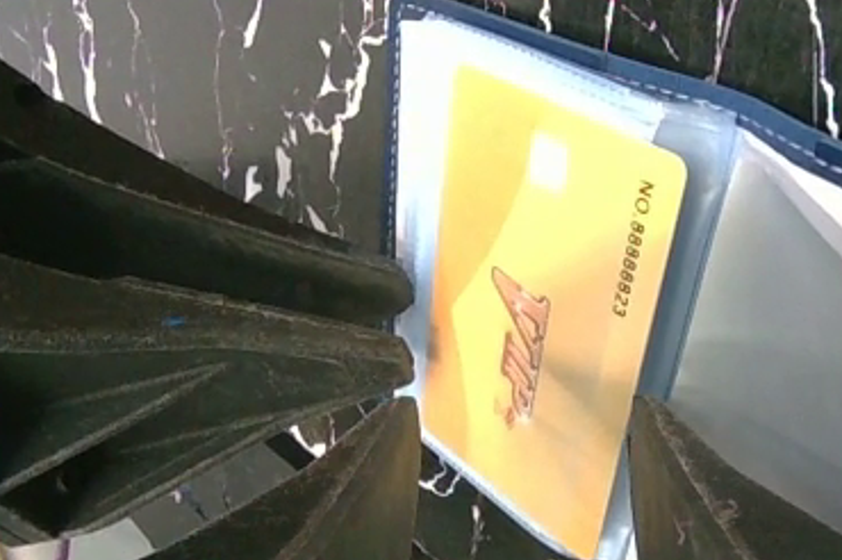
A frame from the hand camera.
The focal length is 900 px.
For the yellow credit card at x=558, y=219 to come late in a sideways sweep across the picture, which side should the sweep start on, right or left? left
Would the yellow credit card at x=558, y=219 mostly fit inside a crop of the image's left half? no
